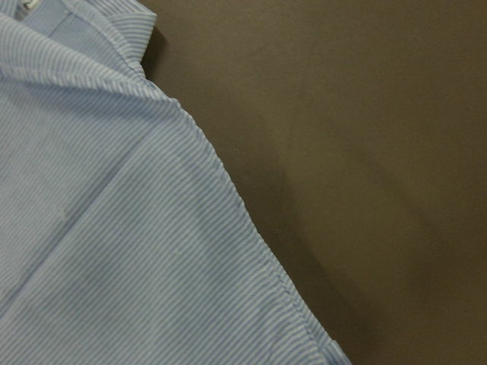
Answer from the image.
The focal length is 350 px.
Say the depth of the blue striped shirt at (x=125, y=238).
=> 174 millimeters.
